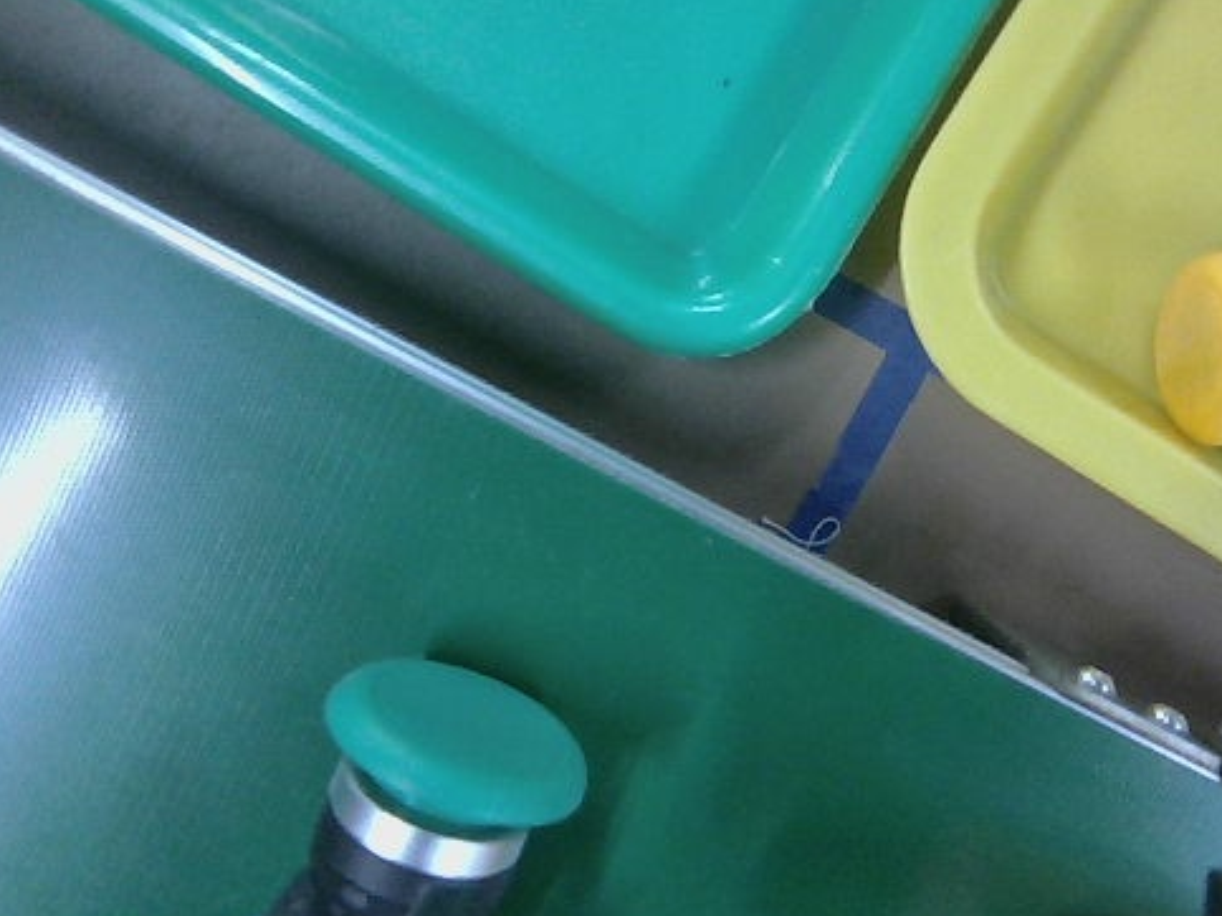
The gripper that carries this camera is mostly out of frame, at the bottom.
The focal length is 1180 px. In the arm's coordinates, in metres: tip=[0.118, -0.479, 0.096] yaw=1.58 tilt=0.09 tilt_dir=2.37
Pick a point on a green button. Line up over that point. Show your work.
Green button: at (456, 745)
Spot straight below the gripper: (814, 826)
Error right in the image ~ -0.053 m
Error up in the image ~ 0.020 m
Image right, in the arm's axes = (cos(yaw), sin(yaw)) = (cos(1.58), sin(1.58)) = (-0.009, 1.000)
Image up, in the arm's axes = (-sin(yaw), cos(yaw)) = (-1.000, -0.009)
Move = error right * image right + error up * image up = -0.053 * (-0.009, 1.000) + 0.020 * (-1.000, -0.009) = (-0.020, -0.053) m
Target = tip + move = (0.118, -0.479) + (-0.020, -0.053) = (0.098, -0.532) m
Length of the move = sqrt((-0.020)**2 + (-0.053)**2) = 0.057 m
Lined up before the move (within 0.02 m)? 0.057 >= 0.02, so no
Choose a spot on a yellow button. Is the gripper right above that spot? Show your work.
Yellow button: at (1215, 345)
Spot straight below the gripper: (814, 826)
Error right in the image ~ 0.084 m
Error up in the image ~ 0.078 m
Image right, in the arm's axes = (cos(yaw), sin(yaw)) = (cos(1.58), sin(1.58)) = (-0.009, 1.000)
Image up, in the arm's axes = (-sin(yaw), cos(yaw)) = (-1.000, -0.009)
Move = error right * image right + error up * image up = 0.084 * (-0.009, 1.000) + 0.078 * (-1.000, -0.009) = (-0.079, 0.083) m
Target = tip + move = (0.118, -0.479) + (-0.079, 0.083) = (0.039, -0.396) m
Length of the move = sqrt((-0.079)**2 + 0.083**2) = 0.115 m
Lined up (within 0.02 m)? 0.115 >= 0.02, so no
